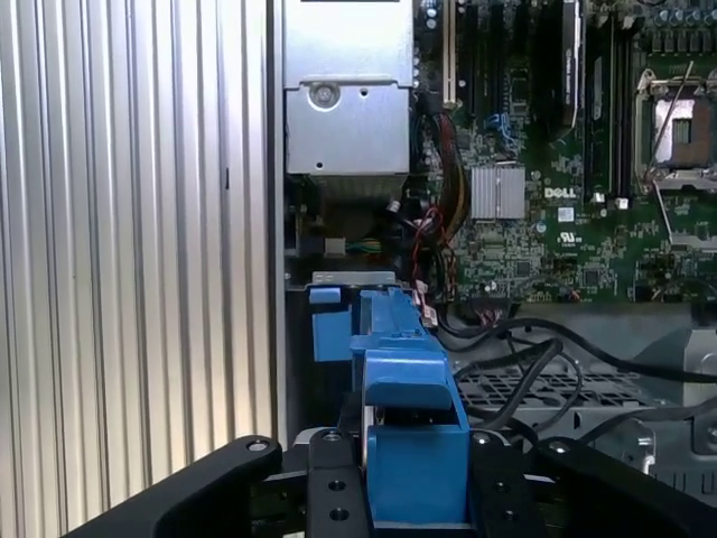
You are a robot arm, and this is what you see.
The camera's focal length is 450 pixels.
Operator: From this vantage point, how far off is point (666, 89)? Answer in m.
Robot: approximately 0.358 metres
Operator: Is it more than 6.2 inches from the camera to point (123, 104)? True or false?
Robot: true
